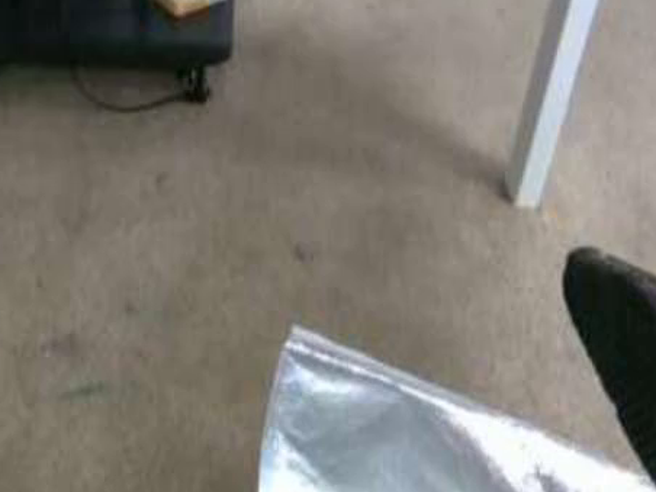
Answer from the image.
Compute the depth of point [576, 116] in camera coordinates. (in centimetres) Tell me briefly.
Point [576, 116] lies at roughly 107.5 cm from the camera.
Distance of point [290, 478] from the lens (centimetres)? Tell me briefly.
The distance between the lens and point [290, 478] is 26.5 cm.
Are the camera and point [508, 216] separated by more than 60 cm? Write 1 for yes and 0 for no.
1
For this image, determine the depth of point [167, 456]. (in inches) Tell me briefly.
The camera sees point [167, 456] at a depth of 24.0 in.
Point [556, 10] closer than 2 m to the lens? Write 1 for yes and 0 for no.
1
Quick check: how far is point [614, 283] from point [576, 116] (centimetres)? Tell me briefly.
The actual distance between point [614, 283] and point [576, 116] is close to 101.7 cm.
